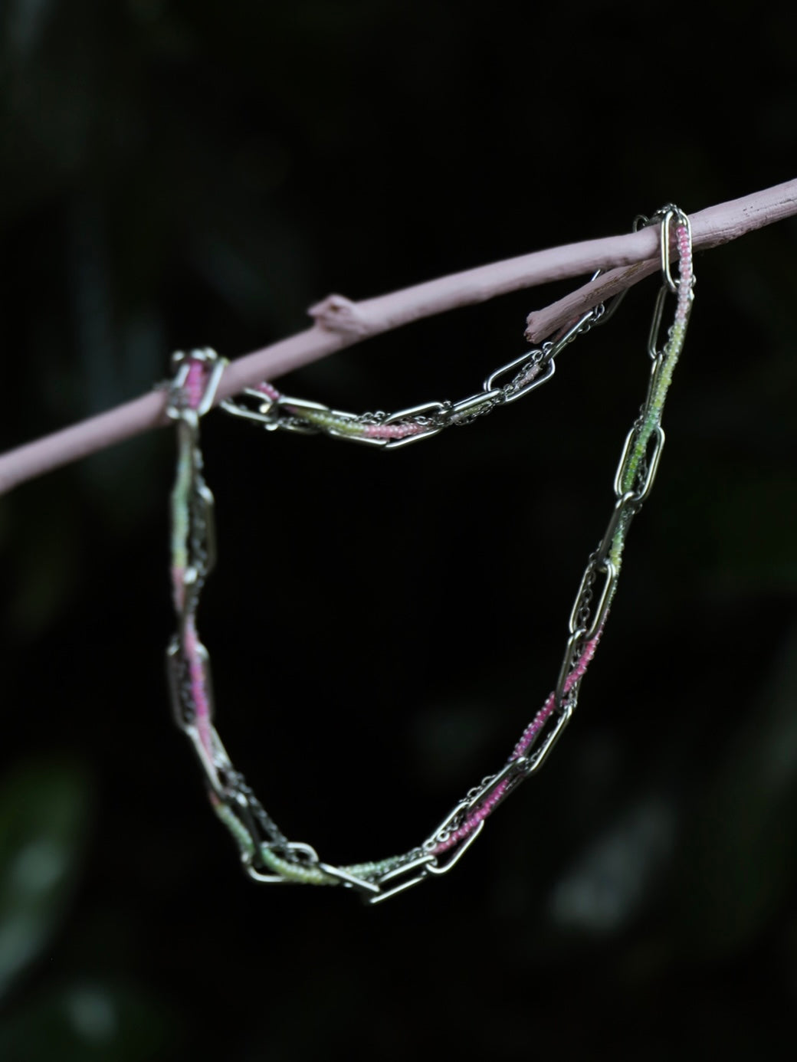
the chain necklace at (401,434) observed depth: 35.4cm.
